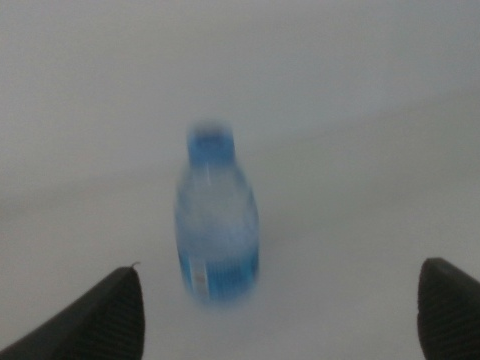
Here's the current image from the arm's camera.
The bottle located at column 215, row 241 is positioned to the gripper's left.
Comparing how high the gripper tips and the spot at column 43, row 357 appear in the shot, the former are higher.
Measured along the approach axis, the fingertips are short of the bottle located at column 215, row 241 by 19 centimetres.
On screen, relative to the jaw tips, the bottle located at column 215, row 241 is higher.
